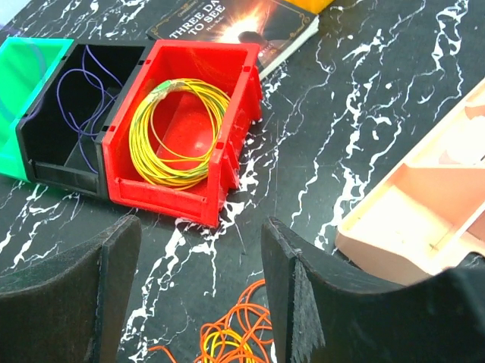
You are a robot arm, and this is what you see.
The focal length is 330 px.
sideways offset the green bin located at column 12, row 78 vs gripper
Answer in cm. left 27.2
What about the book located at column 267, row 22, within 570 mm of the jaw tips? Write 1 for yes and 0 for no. 1
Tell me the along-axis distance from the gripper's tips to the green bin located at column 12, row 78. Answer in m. 0.328
